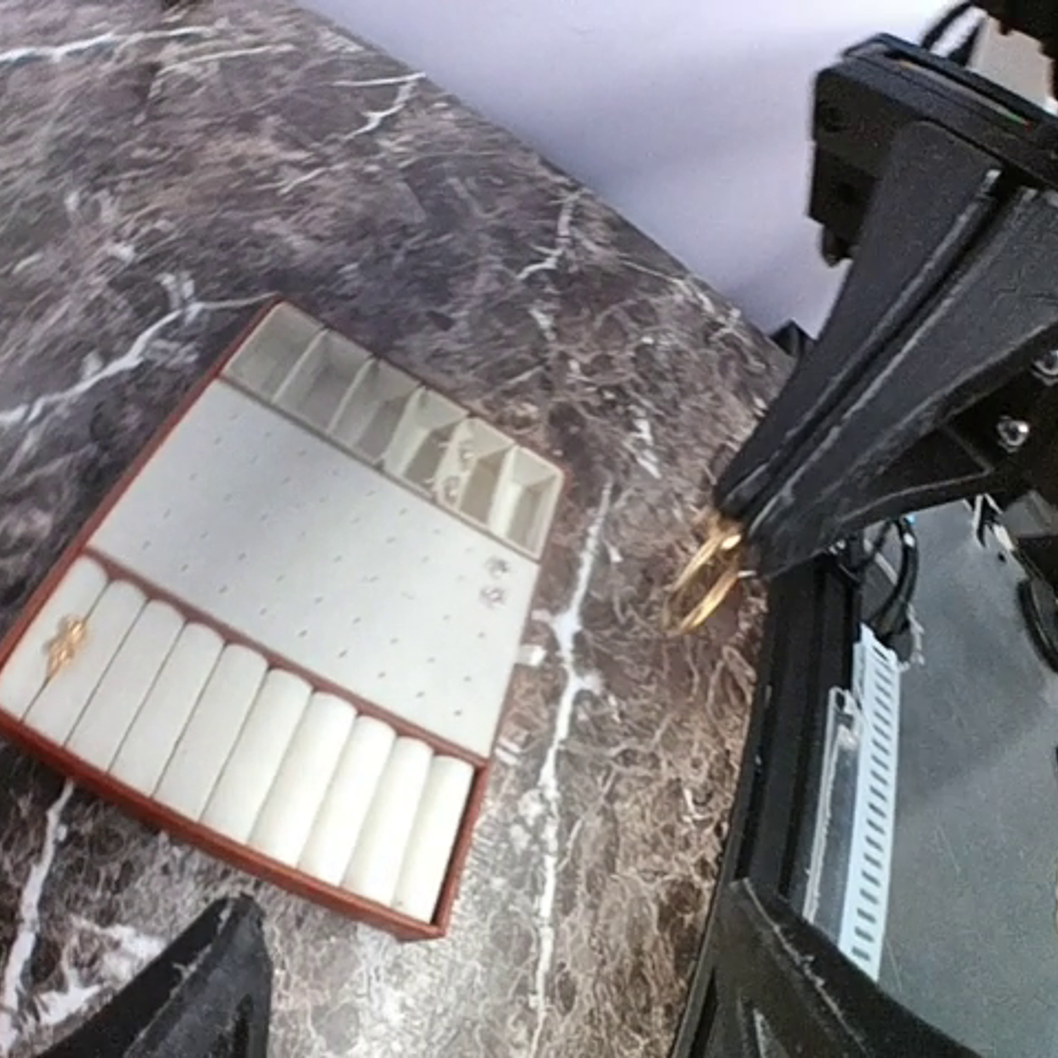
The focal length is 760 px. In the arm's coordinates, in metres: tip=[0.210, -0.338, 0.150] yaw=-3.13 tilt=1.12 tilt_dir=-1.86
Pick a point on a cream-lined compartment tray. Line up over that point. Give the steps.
Cream-lined compartment tray: at (267, 649)
Spot straight below the gripper: (243, 956)
Gap right in the image ≈ -0.008 m, after correcting for the viewing angle (in raw pixels, the point is right of the landing spot)
Gap up in the image ≈ 0.093 m
Image right, in the arm's axes = (cos(yaw), sin(yaw)) = (cos(-3.13), sin(-3.13)) = (-1.000, -0.012)
Image up, in the arm's axes = (-sin(yaw), cos(yaw)) = (0.012, -1.000)
Move = gap right × image right + gap up × image up = -0.008 × (-1.000, -0.012) + 0.093 × (0.012, -1.000) = (0.009, -0.093) m
New position = tip + move = (0.210, -0.338) + (0.009, -0.093) = (0.219, -0.431) m
Distance to move = √(0.009² + (-0.093)²) = 0.093 m
Lined up before moving (within 0.02 m)? 0.093 ≥ 0.02, so no
